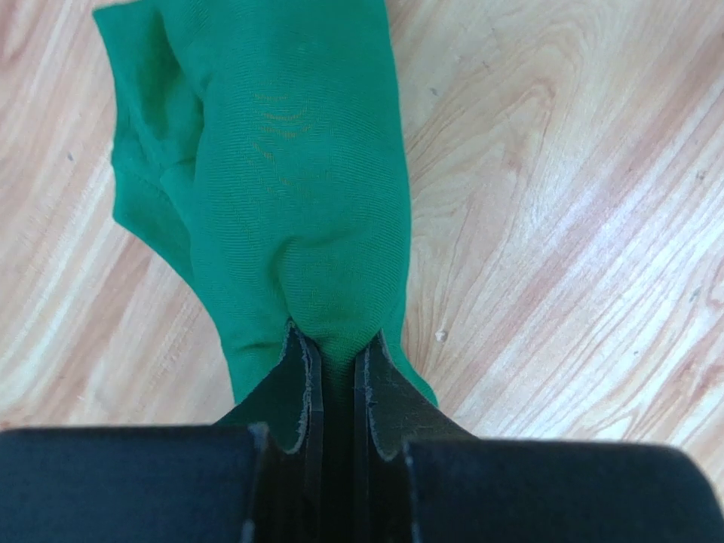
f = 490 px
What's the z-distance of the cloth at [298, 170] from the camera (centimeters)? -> 12.5cm
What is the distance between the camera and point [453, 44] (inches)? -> 7.0in
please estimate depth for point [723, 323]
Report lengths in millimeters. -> 176mm
